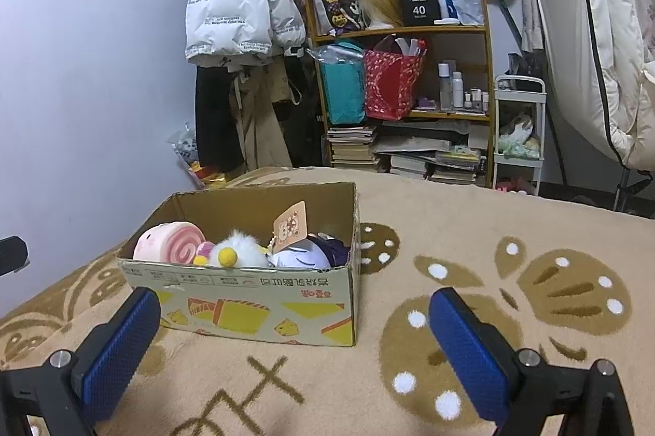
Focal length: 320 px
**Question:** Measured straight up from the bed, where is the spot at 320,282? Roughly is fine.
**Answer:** Around 93 millimeters.

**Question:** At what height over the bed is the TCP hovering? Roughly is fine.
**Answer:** Around 177 millimeters.

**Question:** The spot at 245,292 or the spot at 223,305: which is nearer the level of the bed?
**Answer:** The spot at 223,305.

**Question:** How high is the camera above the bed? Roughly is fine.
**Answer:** Around 265 millimeters.

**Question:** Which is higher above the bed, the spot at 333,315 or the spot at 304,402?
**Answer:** The spot at 333,315.

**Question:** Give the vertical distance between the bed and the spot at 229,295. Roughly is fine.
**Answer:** Around 75 millimeters.

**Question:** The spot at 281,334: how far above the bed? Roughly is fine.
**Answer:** Around 18 millimeters.

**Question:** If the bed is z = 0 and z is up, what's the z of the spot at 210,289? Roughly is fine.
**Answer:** Around 82 millimeters.

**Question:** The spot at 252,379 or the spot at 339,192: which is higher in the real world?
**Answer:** The spot at 339,192.

